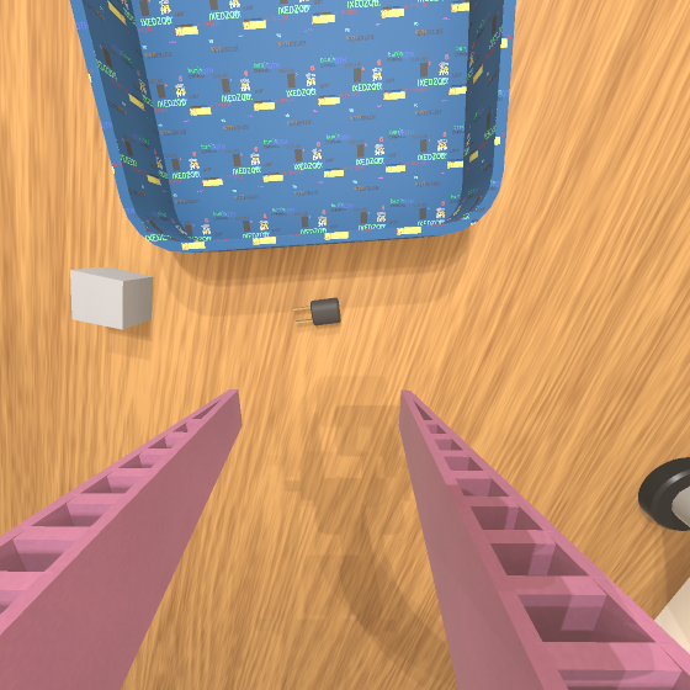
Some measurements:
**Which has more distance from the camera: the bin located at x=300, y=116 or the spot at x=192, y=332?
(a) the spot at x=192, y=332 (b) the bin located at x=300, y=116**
(a) the spot at x=192, y=332

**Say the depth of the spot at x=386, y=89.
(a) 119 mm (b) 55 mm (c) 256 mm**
(c) 256 mm

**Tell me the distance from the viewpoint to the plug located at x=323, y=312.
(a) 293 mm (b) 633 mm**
(a) 293 mm

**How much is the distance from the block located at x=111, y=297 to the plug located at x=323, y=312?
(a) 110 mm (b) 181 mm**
(b) 181 mm

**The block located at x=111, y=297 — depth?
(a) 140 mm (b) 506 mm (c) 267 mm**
(c) 267 mm

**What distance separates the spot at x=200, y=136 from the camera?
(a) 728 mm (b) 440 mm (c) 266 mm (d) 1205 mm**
(c) 266 mm

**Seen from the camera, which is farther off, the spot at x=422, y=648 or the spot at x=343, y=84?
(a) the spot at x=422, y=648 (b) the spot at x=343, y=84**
(a) the spot at x=422, y=648

